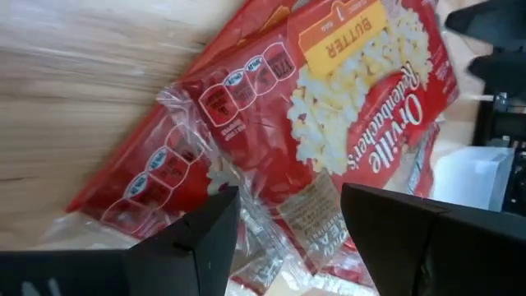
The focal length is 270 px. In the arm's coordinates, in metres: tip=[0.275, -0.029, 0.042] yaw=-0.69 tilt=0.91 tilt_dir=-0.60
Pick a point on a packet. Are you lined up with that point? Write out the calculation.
Packet: at (345, 115)
Where the gripper would land if it went straight down: (276, 192)
Error right in the image ≈ 0.040 m
Error up in the image ≈ 0.029 m
Image right, in the arm's axes = (cos(yaw), sin(yaw)) = (cos(-0.69), sin(-0.69)) = (0.771, -0.637)
Image up, in the arm's axes = (-sin(yaw), cos(yaw)) = (0.637, 0.771)
Move = error right × image right + error up × image up = 0.040 × (0.771, -0.637) + 0.029 × (0.637, 0.771) = (0.049, -0.003) m
Target = tip + move = (0.275, -0.029) + (0.049, -0.003) = (0.324, -0.032) m
Distance to move = √(0.049² + (-0.003)²) = 0.049 m
Lined up (within 0.02 m)? 0.049 ≥ 0.02, so no
